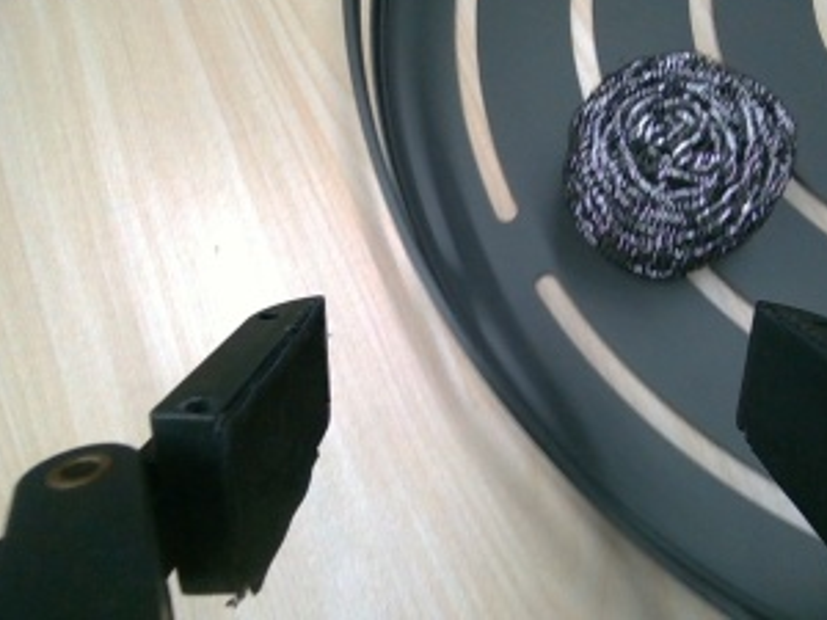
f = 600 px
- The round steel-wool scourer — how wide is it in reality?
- 60 millimetres.
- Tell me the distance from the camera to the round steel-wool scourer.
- 154 millimetres.
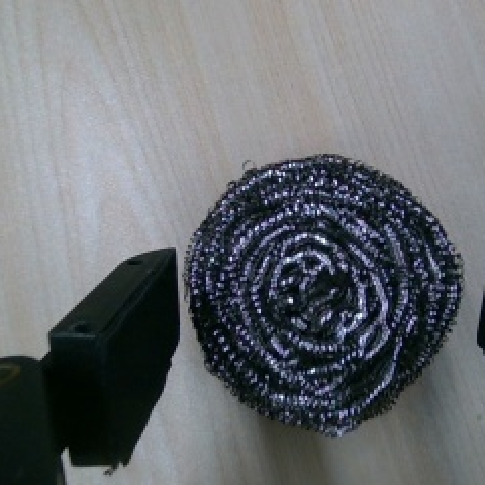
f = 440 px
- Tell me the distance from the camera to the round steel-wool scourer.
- 87 millimetres.
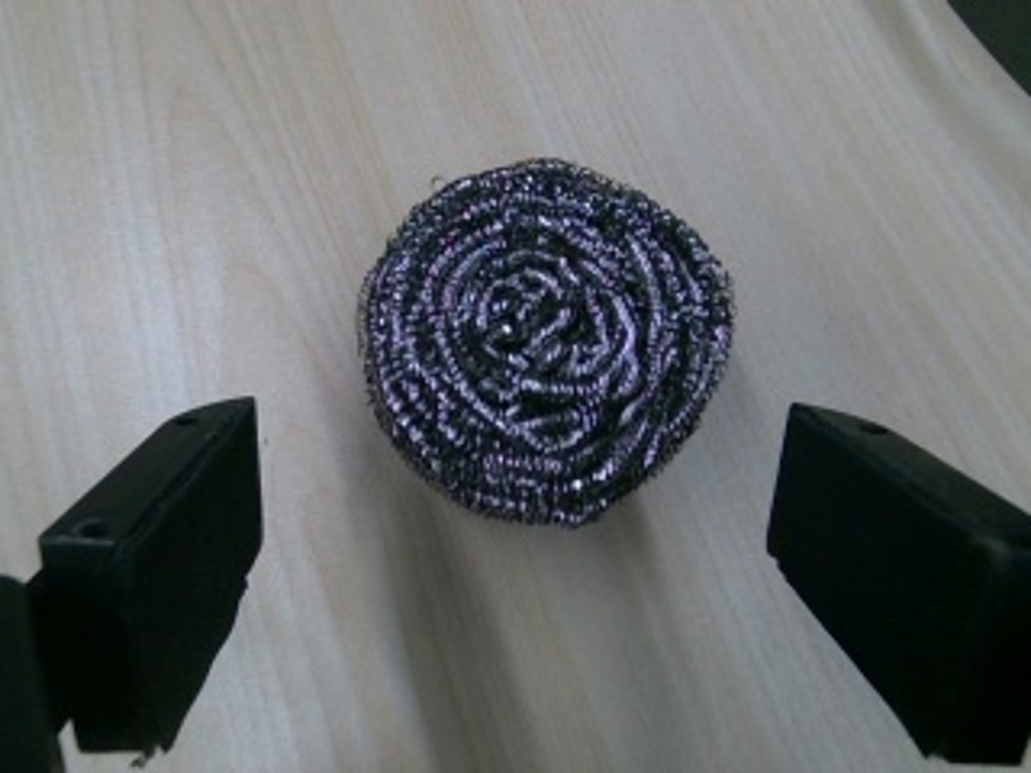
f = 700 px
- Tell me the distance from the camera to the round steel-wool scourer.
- 104 millimetres.
